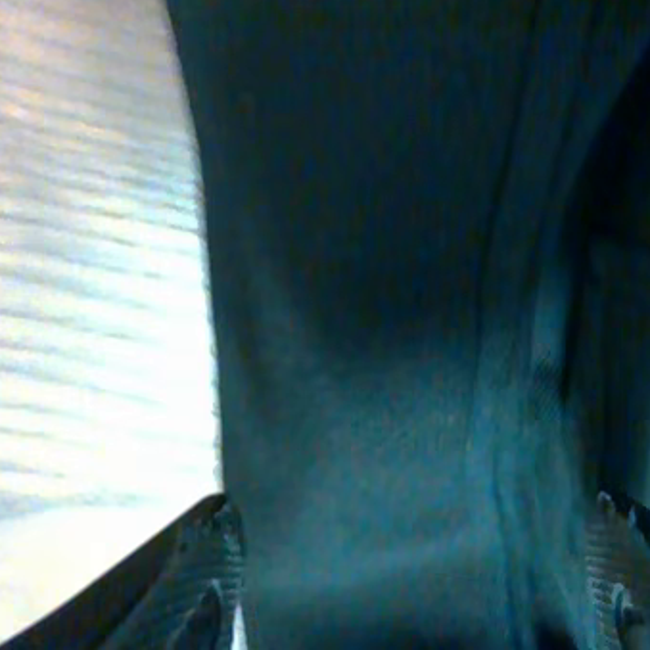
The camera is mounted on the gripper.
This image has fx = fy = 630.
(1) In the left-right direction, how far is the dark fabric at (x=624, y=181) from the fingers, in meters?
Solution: Right by 0.038 meters
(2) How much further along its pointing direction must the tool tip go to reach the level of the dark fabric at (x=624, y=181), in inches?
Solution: 1.5 inches
